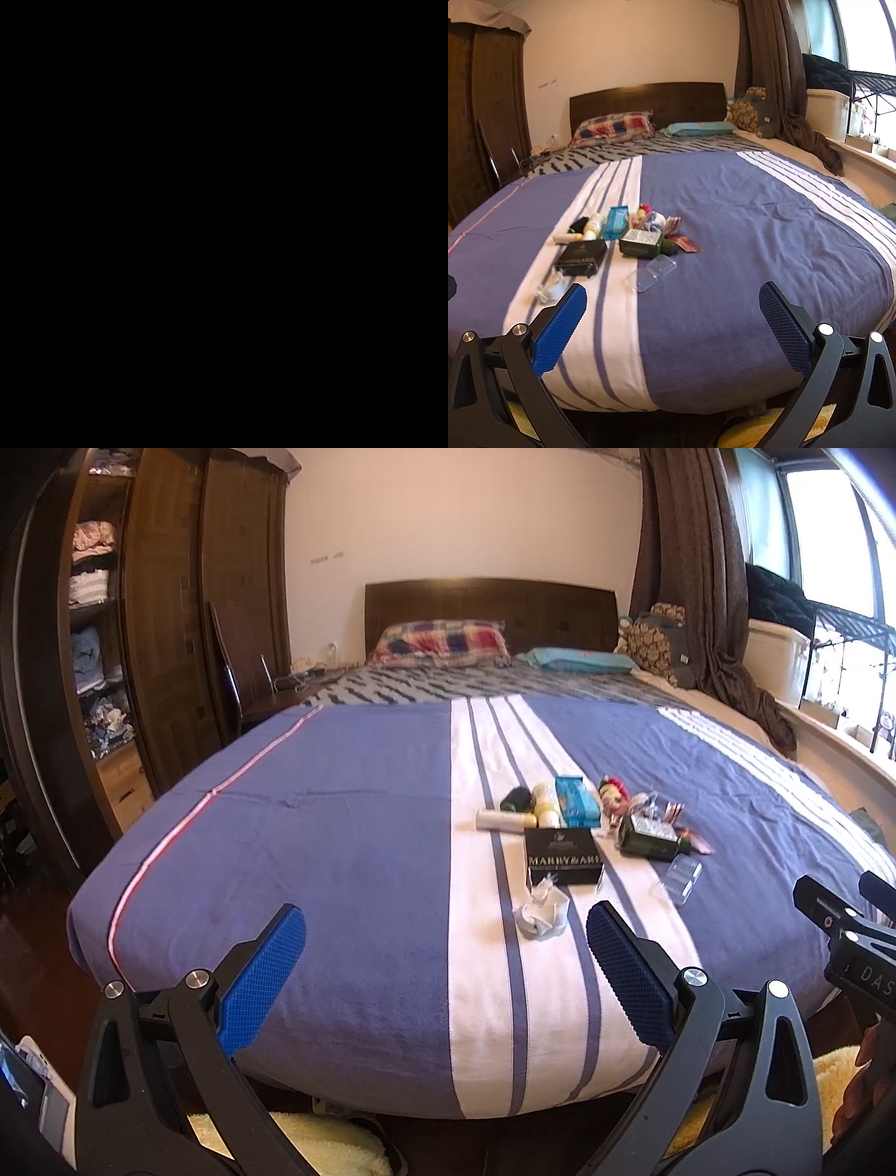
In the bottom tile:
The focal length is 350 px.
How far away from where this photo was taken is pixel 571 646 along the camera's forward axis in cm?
175.0

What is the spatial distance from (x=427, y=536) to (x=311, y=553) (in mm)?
723

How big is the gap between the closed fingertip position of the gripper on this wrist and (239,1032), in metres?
0.090

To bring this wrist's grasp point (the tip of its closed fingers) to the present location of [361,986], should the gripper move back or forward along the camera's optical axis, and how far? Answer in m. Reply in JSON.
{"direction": "forward", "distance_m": 0.089}

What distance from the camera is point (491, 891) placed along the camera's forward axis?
29.8cm

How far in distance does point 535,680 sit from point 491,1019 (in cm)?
122.3

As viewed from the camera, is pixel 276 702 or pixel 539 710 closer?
pixel 539 710

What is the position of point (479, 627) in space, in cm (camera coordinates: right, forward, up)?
(14.2, 148.3, 86.9)

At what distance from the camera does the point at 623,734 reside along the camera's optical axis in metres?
0.674

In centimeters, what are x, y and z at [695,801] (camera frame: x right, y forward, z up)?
(35.9, 40.9, 1.1)

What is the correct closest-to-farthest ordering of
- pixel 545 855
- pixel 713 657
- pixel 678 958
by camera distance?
pixel 678 958 < pixel 545 855 < pixel 713 657

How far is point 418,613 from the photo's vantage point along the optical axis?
1718mm

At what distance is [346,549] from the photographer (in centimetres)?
157.9

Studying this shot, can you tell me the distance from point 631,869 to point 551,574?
199.8 centimetres

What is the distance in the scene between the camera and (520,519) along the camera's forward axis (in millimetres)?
1451

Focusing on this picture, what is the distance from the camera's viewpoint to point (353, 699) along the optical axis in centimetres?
103.6

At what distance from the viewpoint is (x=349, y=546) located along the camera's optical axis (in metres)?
1.568

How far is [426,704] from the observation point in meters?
0.912

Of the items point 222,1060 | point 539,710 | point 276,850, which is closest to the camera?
point 222,1060

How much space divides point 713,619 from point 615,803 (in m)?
1.448

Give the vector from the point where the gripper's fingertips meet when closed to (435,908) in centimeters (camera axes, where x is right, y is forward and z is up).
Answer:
(-1.2, 15.2, -4.9)

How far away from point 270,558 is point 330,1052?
2.354 m

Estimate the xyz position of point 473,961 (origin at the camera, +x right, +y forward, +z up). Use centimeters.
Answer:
(1.7, 23.3, -11.2)

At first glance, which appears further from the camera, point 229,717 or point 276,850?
point 229,717

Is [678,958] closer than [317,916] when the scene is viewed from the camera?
Yes

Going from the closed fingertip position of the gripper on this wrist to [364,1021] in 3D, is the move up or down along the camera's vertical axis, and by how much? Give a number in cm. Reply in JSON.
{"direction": "down", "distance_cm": 11.3}

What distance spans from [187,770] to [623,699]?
5.708 feet
